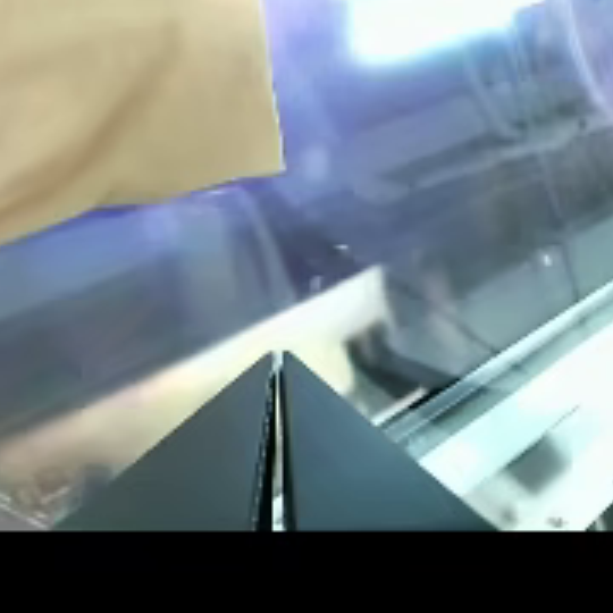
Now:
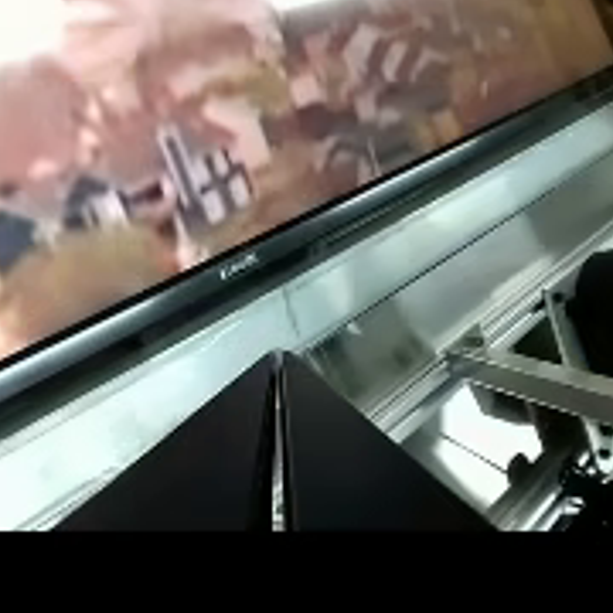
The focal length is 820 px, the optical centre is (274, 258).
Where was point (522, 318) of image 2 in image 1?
[604, 493]
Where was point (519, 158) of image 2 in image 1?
[603, 334]
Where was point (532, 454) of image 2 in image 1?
out of view
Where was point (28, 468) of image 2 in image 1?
out of view
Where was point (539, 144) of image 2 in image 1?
out of view
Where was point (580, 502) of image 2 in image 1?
out of view
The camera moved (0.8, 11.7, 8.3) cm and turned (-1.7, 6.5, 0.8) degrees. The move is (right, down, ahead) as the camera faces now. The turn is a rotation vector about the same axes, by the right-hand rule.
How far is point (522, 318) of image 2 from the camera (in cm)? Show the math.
In image 1: (604, 493)
Lens distortion: small
With the camera's turn undone = (604, 493) rotated by (1.7, -6.5, -0.8) degrees = (501, 455)
Shift in y = 455 − 318 = 137 px
Pixels from centre = 455 − 258 = 197 px
Depth = (focal length × move down − pixels from centre × move ahead) / shift = (820 × 11.7 − 197 × 8.3) / 137 = (9594 − 1635.1) / 137 = 7958.9 / 137 = 58.1 cm
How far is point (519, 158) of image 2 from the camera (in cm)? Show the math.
In image 1: (603, 334)
Lens distortion: small
With the camera's turn undone = (603, 334) rotated by (1.7, -6.5, -0.8) degrees = (499, 303)
Shift in y = 303 − 158 = 145 px
Pixels from centre = 303 − 258 = 45 px
Depth = (focal length × move down − pixels from centre × move ahead) / shift = (820 × 11.7 − 45 × 8.3) / 145 = (9594 − 373.5) / 145 = 9220.5 / 145 = 63.6 cm
